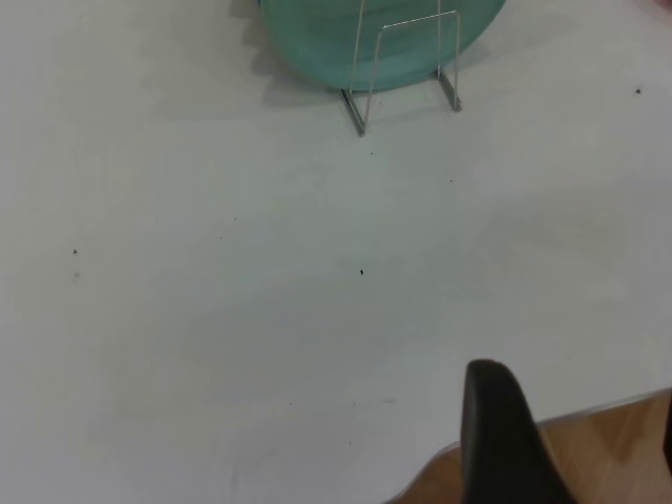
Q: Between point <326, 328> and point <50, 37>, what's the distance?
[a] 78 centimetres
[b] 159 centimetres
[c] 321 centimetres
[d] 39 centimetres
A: [d]
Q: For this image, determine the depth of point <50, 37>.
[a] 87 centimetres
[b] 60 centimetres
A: [b]
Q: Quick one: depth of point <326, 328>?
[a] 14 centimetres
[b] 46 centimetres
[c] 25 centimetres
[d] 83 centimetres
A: [b]
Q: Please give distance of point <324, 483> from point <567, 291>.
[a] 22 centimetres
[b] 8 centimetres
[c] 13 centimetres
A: [a]
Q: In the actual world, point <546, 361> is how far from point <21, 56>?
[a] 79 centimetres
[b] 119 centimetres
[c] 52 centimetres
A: [c]
